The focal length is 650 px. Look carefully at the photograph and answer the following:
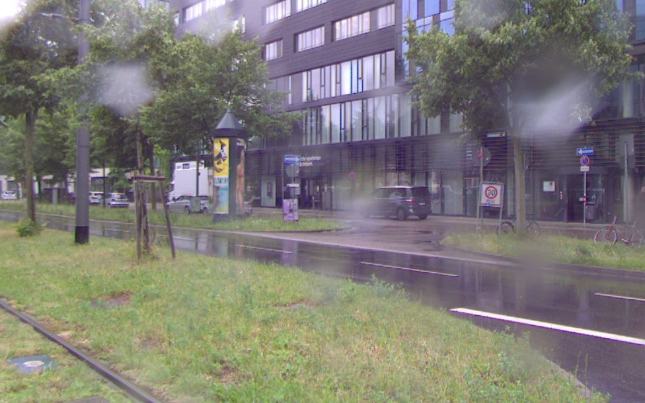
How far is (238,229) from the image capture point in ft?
85.8

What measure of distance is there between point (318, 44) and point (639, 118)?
27.2 m

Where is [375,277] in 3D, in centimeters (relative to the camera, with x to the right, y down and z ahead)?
(68, 93, 836)

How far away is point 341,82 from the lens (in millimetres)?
49511

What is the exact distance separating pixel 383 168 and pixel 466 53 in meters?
26.5

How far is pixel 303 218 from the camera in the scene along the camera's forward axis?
30351 mm

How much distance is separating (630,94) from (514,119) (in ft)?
46.8

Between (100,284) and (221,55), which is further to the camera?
(221,55)

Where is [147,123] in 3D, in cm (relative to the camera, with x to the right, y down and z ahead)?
(-922, -401, 3486)

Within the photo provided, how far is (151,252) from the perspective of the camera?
13.4m

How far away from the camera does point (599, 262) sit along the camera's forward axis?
13.8 m

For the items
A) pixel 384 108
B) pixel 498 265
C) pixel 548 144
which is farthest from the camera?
pixel 384 108

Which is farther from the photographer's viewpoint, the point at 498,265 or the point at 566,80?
the point at 566,80

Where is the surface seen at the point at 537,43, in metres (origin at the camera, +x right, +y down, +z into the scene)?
(6.15, -4.32, 18.10)

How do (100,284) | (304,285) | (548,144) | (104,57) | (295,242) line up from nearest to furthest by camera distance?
(304,285) < (100,284) < (104,57) < (295,242) < (548,144)

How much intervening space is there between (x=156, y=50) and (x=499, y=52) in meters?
9.68

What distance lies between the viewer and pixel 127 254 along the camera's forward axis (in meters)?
13.2

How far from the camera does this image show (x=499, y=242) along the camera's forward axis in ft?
55.3

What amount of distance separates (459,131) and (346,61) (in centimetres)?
2792

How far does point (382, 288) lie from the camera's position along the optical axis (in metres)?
8.40

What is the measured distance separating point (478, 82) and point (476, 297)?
6.22 meters

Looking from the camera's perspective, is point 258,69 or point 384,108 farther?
point 384,108

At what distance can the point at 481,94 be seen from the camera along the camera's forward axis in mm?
21688
